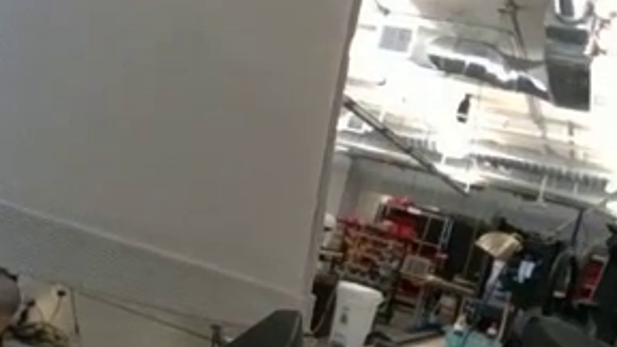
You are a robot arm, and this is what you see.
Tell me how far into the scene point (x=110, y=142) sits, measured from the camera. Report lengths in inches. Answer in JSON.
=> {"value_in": 8.2}
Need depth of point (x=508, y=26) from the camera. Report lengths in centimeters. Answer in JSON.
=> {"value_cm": 503.4}
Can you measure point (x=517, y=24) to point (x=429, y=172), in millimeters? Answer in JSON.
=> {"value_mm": 1431}
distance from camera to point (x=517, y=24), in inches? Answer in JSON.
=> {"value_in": 196.5}
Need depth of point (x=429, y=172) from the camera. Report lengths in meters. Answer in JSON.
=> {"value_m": 5.814}
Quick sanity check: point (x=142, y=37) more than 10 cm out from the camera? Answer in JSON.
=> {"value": true}
